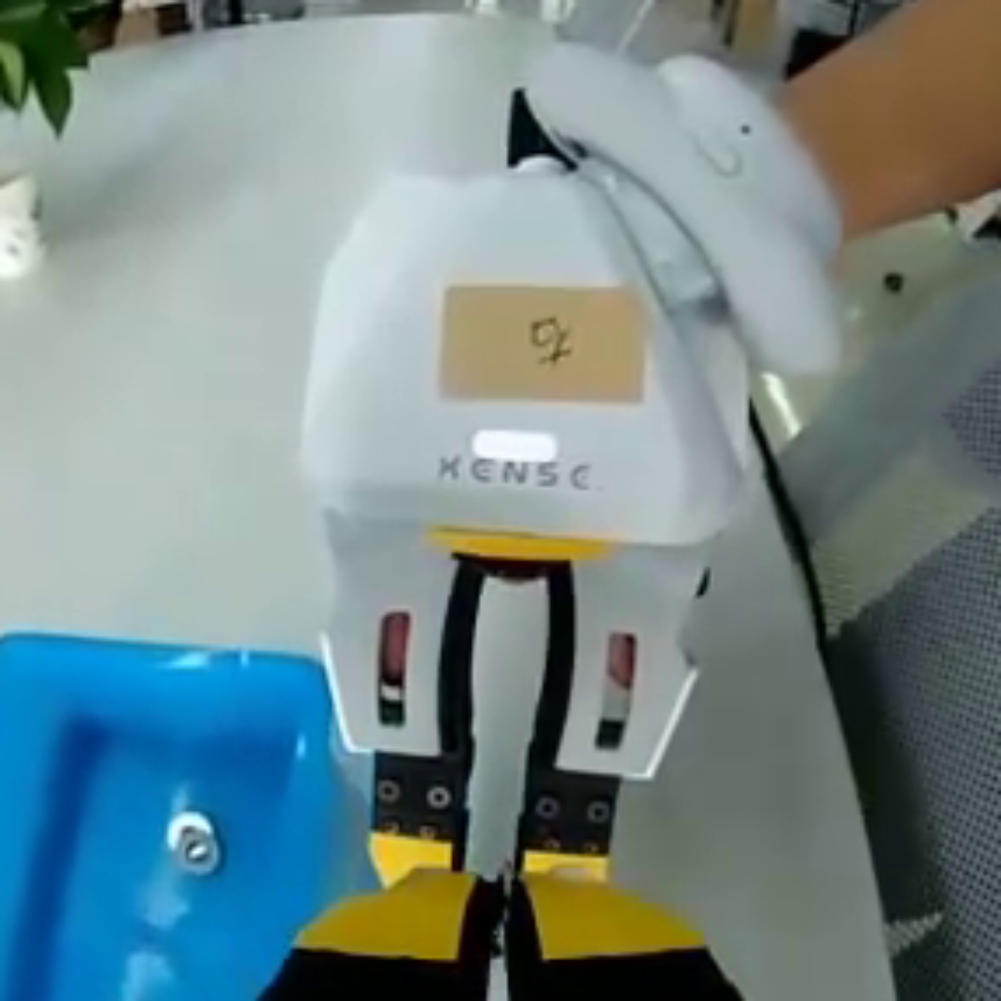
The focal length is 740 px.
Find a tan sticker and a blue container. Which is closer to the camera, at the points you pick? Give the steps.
Tan sticker: at (516, 344), depth ≈ 9.0 cm
Blue container: at (64, 957), depth ≈ 18.3 cm
Compare the depths: 9.0 < 18.3
Closer: tan sticker
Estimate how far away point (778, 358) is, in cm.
9.5
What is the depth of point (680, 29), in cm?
426.3
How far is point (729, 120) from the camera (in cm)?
7.9
